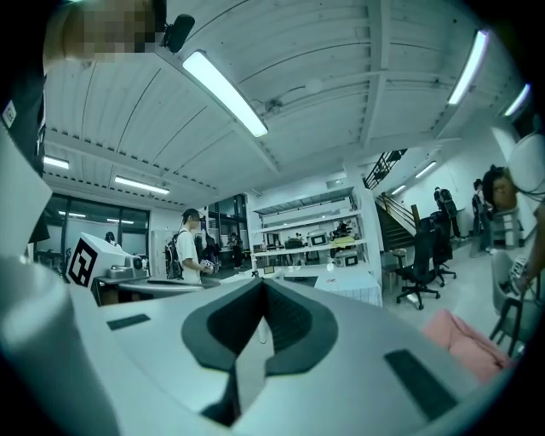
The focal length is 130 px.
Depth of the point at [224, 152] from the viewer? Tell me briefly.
Close to 2.02 meters.

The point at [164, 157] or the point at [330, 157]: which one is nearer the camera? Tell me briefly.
Pretty sure it's the point at [164, 157].

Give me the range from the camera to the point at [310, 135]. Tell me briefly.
Around 1.91 meters.

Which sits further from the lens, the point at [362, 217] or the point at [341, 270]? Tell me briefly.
Probably the point at [362, 217].

